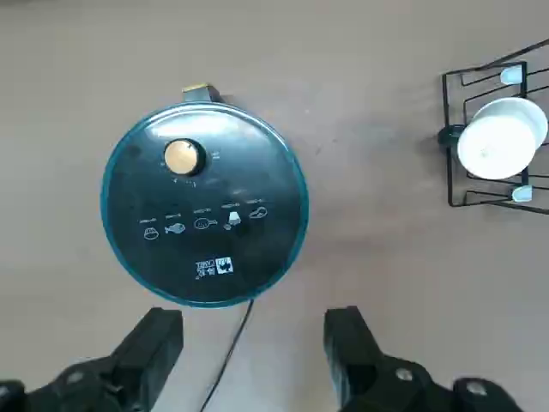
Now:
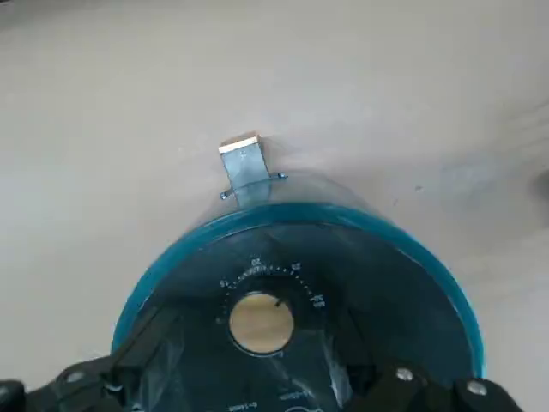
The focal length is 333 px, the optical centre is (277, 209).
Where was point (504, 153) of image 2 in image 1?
[400, 119]
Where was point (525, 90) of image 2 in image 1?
[416, 73]
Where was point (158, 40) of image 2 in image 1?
[150, 15]
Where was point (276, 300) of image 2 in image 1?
[188, 145]
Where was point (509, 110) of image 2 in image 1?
[404, 87]
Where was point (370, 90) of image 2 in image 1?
[303, 64]
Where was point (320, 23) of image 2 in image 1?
[270, 12]
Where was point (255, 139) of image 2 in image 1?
[206, 84]
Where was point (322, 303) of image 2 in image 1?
[218, 157]
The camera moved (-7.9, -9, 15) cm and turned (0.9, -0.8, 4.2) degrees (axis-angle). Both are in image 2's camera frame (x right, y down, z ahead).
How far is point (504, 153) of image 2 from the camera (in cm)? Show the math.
Match in image 1: (400, 119)
Lens distortion: small
Without the rotation = (400, 119) rotated by (-0.9, 0.8, -4.2) degrees = (398, 115)
Parallax in x = 398 - 504 = -106 px
Pixels from centre = 398 - 277 = 121 px
Depth = (focal length * move right - pixels from centre * move ahead) / parallax = (333 * (-7.9) - 121 * 15) / (-106) = (-2630.7 - 1815) / (-106) = -4445.7 / (-106) = 41.9 cm
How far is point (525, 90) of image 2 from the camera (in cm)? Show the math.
Match in image 1: (416, 73)
Lens distortion: small
Without the rotation = (416, 73) rotated by (-0.9, 0.8, -4.2) degrees = (410, 68)
Parallax in x = 410 - 525 = -115 px
Pixels from centre = 410 - 277 = 133 px
Depth = (focal length * move right - pixels from centre * move ahead) / parallax = (333 * (-7.9) - 133 * 15) / (-115) = (-2630.7 - 1995) / (-115) = -4625.7 / (-115) = 40.2 cm
